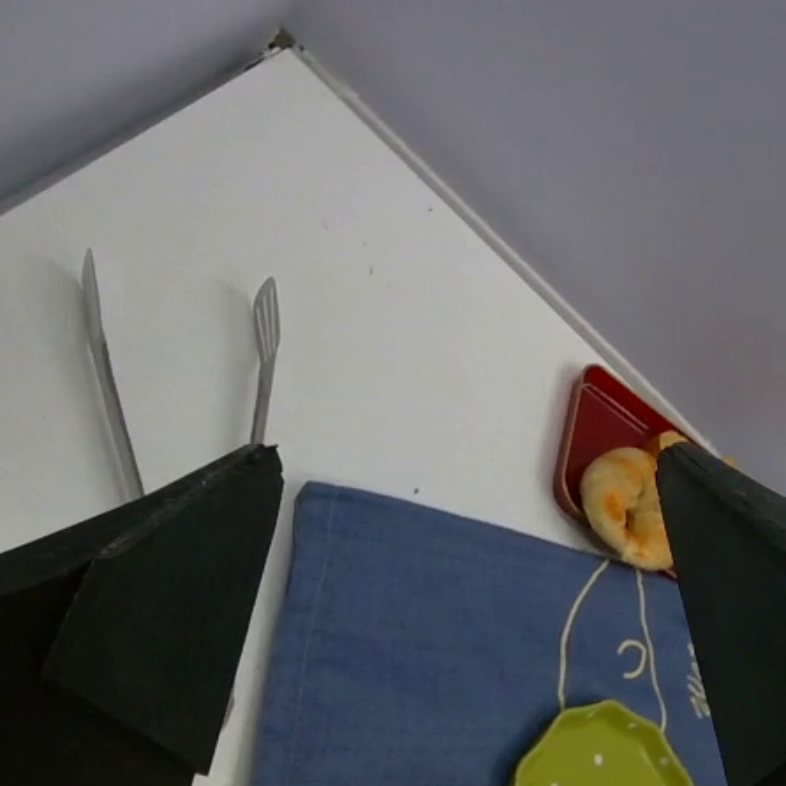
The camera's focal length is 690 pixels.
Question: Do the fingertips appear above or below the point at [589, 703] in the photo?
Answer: above

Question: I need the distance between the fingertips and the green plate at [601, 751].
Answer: 437 millimeters

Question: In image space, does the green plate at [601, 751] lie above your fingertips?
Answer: no

